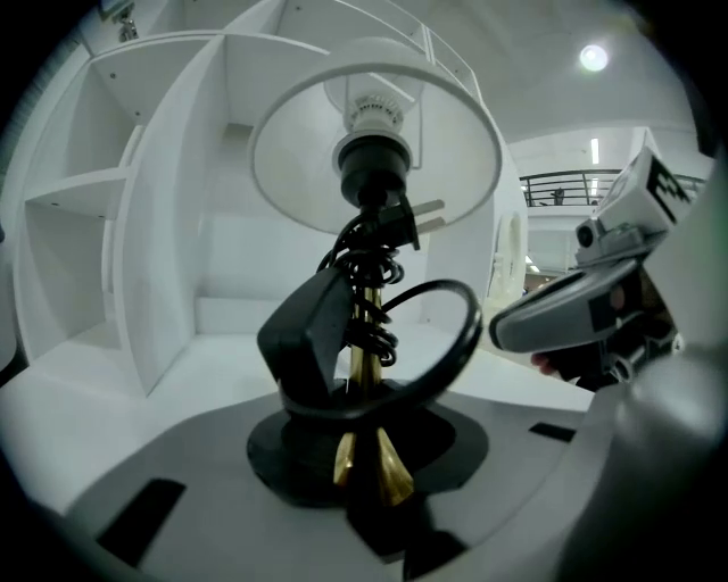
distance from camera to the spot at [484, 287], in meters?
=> 0.411 meters
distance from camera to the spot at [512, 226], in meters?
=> 0.961 meters
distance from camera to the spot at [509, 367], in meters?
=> 0.308 meters
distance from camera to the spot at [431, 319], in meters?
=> 0.558 meters
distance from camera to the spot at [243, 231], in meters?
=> 0.320 meters
